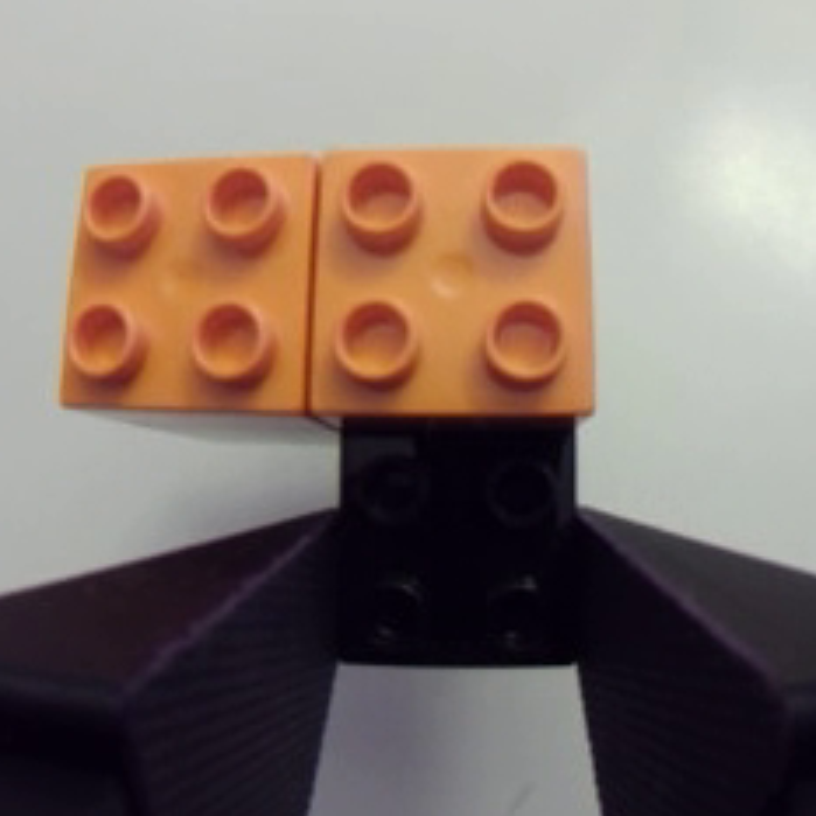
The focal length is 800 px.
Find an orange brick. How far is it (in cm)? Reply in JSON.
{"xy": [453, 222], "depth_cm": 9.0}
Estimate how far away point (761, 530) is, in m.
0.161
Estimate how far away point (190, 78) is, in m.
0.239
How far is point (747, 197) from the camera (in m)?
0.195
